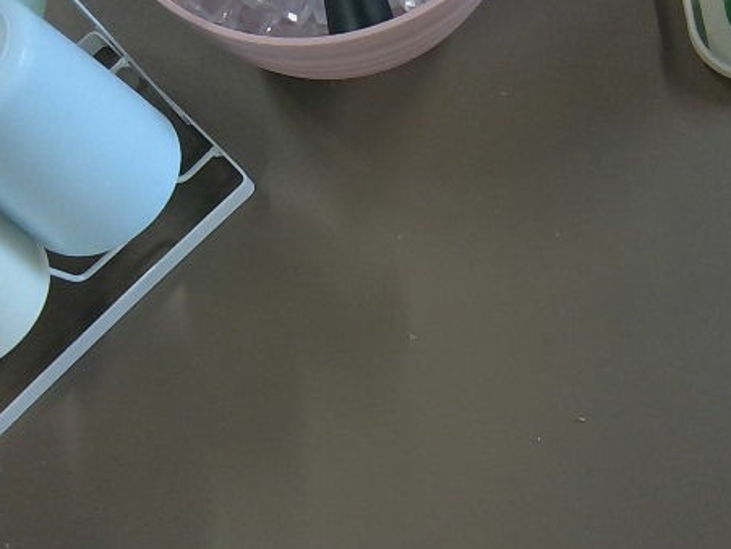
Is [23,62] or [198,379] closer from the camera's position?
[23,62]

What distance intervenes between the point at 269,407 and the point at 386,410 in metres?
0.058

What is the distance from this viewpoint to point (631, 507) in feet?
1.115

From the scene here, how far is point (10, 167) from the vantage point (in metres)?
0.272

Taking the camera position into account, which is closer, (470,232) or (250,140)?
(470,232)

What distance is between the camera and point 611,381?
0.354 metres

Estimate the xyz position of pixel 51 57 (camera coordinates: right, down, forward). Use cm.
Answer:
(-10.6, -7.4, 26.4)

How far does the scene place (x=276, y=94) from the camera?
1.367 feet

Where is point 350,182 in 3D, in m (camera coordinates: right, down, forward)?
(-0.007, -0.049, 0.398)

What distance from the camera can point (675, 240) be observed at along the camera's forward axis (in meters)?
0.365

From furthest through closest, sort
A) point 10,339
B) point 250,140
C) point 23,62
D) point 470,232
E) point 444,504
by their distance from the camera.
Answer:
point 250,140, point 470,232, point 444,504, point 10,339, point 23,62

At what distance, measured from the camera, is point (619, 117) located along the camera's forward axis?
1.258ft

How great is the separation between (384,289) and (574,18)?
0.585ft

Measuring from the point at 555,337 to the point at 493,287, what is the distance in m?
0.039

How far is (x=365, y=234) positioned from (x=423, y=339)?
0.063 meters

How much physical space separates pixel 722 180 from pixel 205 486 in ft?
0.977

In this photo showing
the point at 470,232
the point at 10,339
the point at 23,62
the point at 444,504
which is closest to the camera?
the point at 23,62

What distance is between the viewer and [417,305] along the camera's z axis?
0.377m

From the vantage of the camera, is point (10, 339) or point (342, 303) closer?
point (10, 339)

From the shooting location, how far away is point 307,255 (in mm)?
392

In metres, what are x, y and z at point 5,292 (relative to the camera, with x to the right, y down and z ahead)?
(-0.140, 0.007, 0.303)

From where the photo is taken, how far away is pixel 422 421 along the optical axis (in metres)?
0.364

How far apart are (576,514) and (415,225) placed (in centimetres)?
16.0
